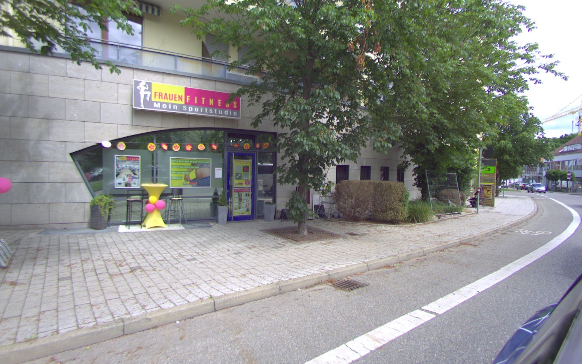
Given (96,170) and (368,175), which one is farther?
(368,175)

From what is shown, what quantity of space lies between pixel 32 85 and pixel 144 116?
2.52m

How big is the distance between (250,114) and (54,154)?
5.36m

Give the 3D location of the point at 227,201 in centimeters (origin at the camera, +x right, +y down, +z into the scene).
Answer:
(-182, 67, 914)

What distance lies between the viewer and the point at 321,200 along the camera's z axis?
11.5 metres

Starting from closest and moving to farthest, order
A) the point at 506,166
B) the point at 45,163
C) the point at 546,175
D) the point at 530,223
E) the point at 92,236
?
1. the point at 92,236
2. the point at 45,163
3. the point at 530,223
4. the point at 506,166
5. the point at 546,175

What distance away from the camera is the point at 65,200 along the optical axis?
7.67 m

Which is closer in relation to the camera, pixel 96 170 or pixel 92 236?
pixel 92 236

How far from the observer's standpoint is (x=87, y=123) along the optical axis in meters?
7.78

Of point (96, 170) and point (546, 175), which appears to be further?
point (546, 175)

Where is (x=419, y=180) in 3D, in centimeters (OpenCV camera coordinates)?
(601, 6, 1371)

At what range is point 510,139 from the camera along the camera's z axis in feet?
92.7

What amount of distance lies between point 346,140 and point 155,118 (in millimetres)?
5365

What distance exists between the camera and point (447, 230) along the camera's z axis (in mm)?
9360

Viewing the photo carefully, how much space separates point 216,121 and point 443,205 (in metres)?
11.6

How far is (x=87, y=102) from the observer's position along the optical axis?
7773 millimetres

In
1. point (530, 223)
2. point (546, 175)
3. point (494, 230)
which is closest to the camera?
point (494, 230)

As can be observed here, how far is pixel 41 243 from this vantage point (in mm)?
6174

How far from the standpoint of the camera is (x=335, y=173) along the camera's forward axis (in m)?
12.0

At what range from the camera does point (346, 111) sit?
710 cm

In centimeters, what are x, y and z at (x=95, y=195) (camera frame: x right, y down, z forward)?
(-497, 43, 779)

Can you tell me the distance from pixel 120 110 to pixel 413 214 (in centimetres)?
1015

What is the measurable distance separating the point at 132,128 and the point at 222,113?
8.18ft
